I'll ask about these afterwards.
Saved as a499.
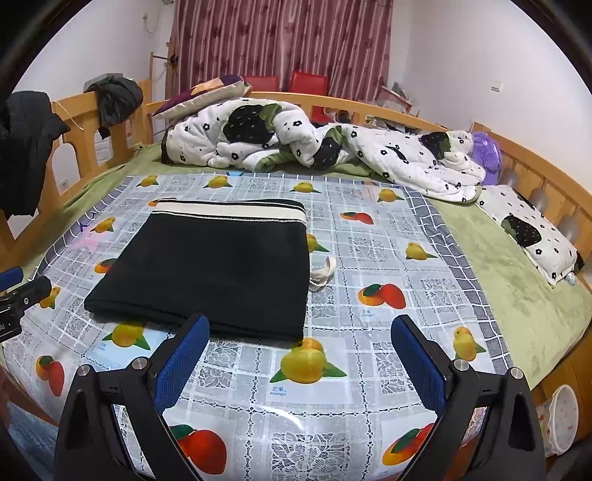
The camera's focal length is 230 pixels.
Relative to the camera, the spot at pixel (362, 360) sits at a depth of 26 cm.
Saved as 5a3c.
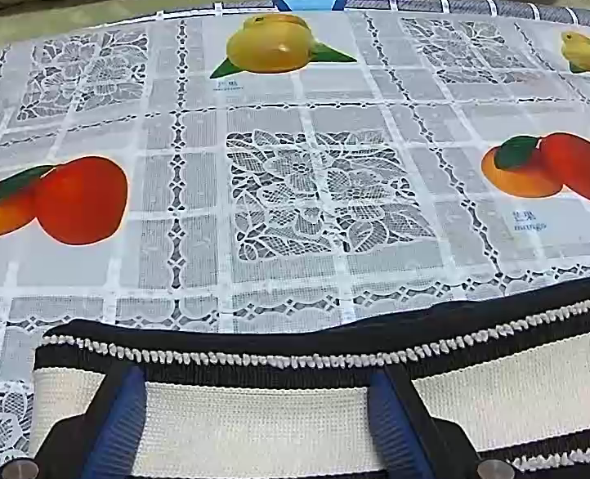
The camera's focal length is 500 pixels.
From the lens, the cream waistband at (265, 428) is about 11 cm away.
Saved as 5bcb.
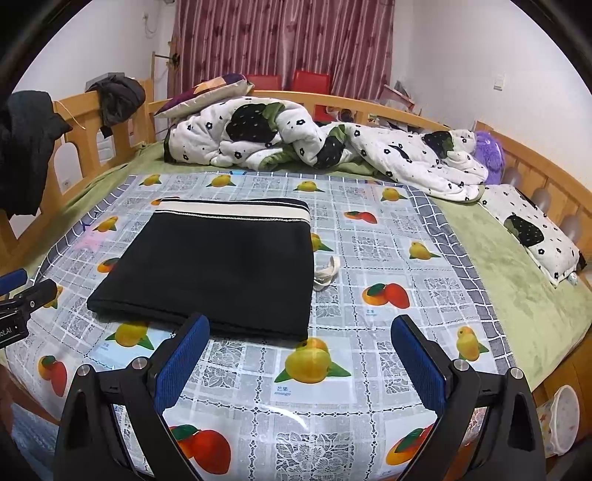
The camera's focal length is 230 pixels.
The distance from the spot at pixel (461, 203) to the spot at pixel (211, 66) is 246 cm.
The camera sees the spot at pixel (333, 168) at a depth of 76 cm.
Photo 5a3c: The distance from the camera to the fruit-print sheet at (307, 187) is 21 cm.
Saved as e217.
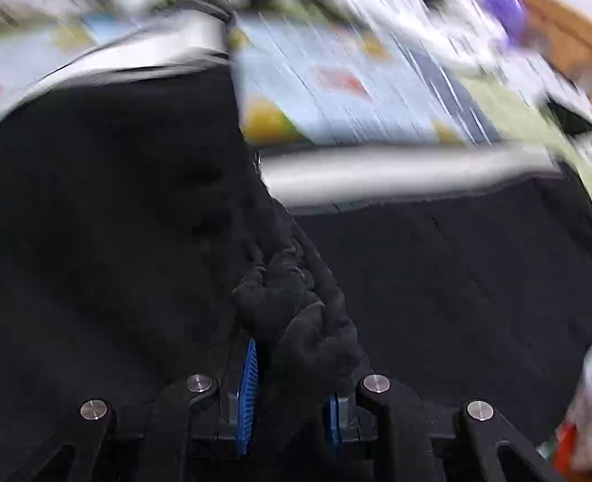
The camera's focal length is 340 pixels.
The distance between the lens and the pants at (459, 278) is 23 cm.
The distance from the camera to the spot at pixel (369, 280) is 21 cm.
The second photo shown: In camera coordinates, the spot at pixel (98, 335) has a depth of 12 cm.
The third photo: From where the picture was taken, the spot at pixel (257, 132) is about 63 cm away.
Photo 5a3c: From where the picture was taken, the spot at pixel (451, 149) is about 23 cm away.
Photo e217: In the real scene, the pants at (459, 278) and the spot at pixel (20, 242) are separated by 29 cm, point to point.
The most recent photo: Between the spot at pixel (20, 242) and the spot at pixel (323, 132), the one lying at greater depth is the spot at pixel (323, 132).
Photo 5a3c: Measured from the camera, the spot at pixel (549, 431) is 11 cm away.
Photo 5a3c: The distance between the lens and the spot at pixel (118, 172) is 22 cm.
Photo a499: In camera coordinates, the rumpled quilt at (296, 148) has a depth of 66 cm.
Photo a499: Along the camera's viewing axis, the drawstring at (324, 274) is 35 cm out.
